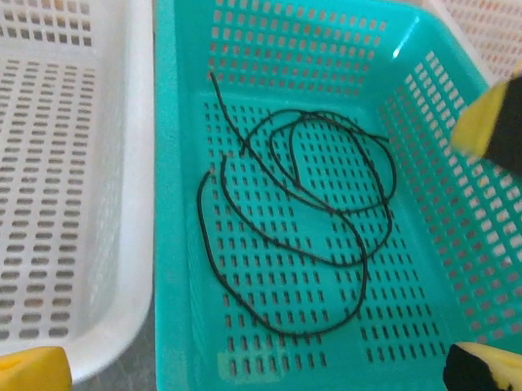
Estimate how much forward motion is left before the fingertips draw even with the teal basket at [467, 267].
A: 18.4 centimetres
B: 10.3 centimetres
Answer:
A
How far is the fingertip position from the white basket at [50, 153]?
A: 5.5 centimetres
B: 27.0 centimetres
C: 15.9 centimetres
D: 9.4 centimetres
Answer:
B
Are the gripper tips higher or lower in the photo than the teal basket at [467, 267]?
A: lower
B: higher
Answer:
A
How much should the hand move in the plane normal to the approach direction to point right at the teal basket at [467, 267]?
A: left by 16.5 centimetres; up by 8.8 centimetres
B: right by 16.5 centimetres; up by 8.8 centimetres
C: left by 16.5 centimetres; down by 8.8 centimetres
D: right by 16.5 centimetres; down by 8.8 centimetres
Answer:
D
